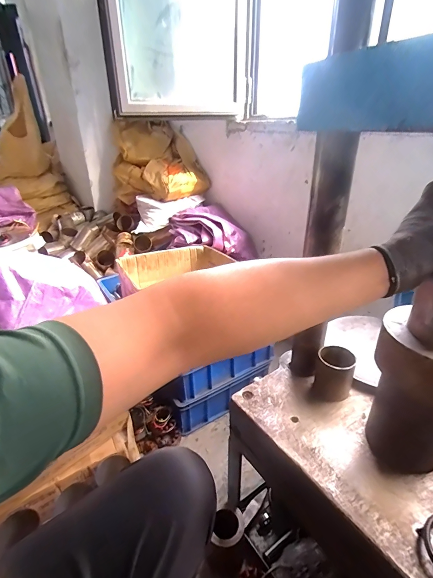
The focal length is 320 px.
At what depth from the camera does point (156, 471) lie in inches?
17.68

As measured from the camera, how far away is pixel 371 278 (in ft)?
1.134

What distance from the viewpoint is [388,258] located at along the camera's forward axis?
13.82 inches

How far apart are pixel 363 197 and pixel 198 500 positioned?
3.348 feet

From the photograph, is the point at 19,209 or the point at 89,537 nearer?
the point at 89,537

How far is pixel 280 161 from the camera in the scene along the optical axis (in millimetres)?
1300

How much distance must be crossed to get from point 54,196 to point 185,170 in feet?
3.002

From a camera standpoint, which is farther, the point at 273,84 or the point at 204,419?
the point at 273,84

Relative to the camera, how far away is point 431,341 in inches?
16.58

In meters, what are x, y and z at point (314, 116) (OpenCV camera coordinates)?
(0.143, -0.253, 0.464)

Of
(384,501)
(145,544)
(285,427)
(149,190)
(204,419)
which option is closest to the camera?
(145,544)

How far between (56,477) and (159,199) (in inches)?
48.85

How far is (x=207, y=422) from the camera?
1.085 m

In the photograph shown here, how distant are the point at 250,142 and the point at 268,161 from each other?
0.438ft

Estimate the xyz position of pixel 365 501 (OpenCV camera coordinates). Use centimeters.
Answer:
(21.4, 30.4, 45.4)

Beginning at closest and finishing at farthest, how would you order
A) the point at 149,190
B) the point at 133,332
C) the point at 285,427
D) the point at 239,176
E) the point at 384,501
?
1. the point at 133,332
2. the point at 384,501
3. the point at 285,427
4. the point at 239,176
5. the point at 149,190

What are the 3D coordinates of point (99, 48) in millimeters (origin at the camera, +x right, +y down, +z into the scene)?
(-527, -1079, 1425)

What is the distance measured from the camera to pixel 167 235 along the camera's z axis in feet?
5.145

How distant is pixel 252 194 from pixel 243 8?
71.6 cm

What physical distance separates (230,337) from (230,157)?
1.398m

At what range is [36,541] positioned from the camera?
423mm

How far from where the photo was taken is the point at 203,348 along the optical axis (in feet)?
0.967

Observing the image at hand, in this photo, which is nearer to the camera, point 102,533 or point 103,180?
point 102,533
